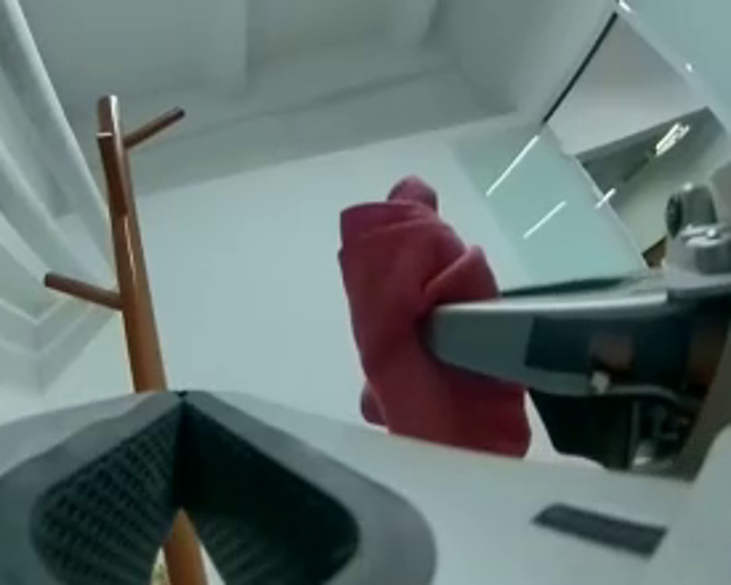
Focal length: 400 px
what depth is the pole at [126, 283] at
329 mm
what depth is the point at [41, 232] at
956 mm
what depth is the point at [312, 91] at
2398 mm
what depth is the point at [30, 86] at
522 mm
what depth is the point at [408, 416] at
190 mm
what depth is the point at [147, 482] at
85 mm
